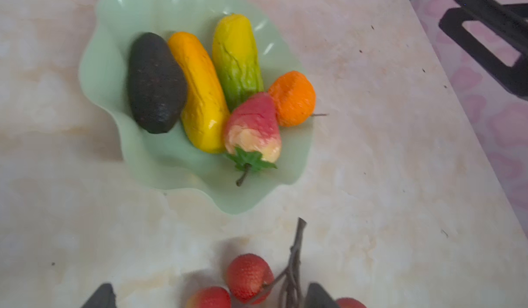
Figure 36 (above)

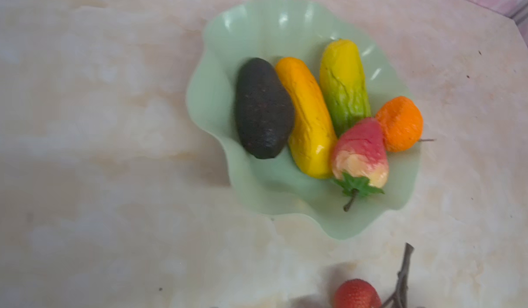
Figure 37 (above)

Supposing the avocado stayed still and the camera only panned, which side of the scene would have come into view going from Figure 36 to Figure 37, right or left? left
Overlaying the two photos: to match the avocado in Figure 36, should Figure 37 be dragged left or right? left
